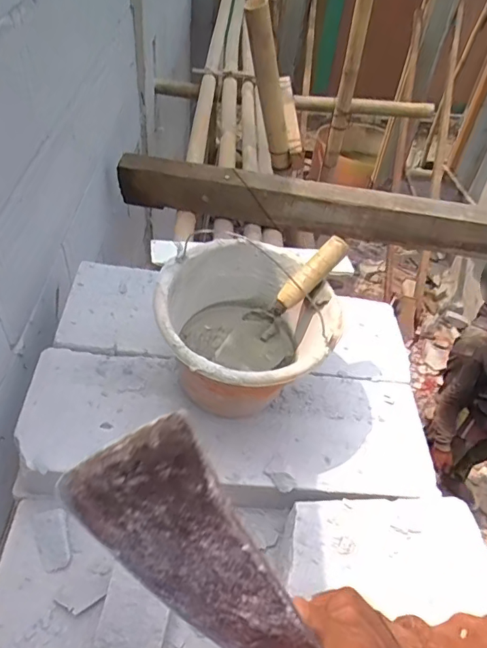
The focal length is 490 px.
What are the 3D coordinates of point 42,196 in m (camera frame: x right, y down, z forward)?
(-0.340, -0.216, 0.830)

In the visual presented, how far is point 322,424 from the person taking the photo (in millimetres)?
746

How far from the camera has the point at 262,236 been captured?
1.330 metres

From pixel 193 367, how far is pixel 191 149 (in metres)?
1.223

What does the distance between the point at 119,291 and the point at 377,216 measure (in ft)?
2.366

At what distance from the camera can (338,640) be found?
255mm

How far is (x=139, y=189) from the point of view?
1.287 m

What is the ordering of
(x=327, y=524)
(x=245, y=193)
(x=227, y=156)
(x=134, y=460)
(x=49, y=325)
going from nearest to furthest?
(x=134, y=460), (x=327, y=524), (x=49, y=325), (x=245, y=193), (x=227, y=156)

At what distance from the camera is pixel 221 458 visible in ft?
2.212

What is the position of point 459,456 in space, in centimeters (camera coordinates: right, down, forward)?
(103.5, 63.4, 235.5)

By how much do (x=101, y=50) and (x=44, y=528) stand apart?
108.0 cm

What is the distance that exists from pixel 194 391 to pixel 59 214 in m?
0.461

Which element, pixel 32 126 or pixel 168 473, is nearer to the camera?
pixel 168 473

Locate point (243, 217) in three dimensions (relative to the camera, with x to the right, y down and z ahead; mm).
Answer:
(1, -284, 1312)

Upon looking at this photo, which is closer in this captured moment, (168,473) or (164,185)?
(168,473)

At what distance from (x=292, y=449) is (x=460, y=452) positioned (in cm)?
194.4

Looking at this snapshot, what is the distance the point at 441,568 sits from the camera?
611 millimetres

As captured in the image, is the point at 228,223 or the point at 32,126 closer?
the point at 32,126

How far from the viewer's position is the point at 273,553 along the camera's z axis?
66.3 cm

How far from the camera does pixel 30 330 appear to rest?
2.717 feet

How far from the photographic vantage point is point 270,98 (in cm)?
125.7

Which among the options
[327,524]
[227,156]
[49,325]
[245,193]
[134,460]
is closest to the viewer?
[134,460]

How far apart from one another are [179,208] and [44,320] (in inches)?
21.83
